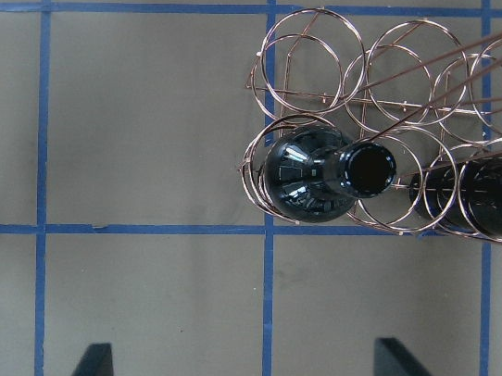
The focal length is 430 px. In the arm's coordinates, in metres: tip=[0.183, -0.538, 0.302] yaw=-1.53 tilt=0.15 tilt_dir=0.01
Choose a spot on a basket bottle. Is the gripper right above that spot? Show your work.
Basket bottle: pixel (318, 178)
Spot straight below the gripper: (219, 261)
Offset right in the picture ≈ 0.056 m
Offset up in the picture ≈ 0.073 m
Picture right, in the arm's axes = (cos(yaw), sin(yaw)) = (cos(-1.53), sin(-1.53)) = (0.041, -0.999)
Picture up, in the arm's axes = (-sin(yaw), cos(yaw)) = (0.999, 0.041)
Move = offset right × picture right + offset up × picture up = 0.056 × (0.041, -0.999) + 0.073 × (0.999, 0.041) = (0.075, -0.053) m
New position = tip + move = (0.183, -0.538) + (0.075, -0.053) = (0.258, -0.591) m
Distance to move = √(0.075² + (-0.053)²) = 0.092 m
Lined up (within 0.02 m)? 0.092 ≥ 0.02, so no
